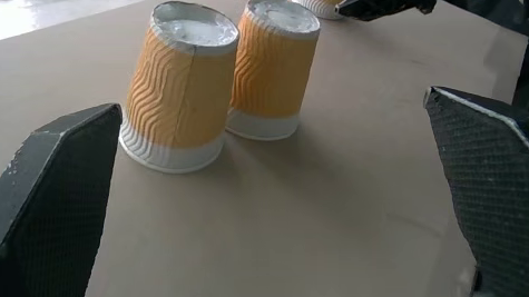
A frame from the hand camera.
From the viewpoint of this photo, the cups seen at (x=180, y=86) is 24.4 cm away.
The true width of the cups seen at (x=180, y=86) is 5.9 cm.
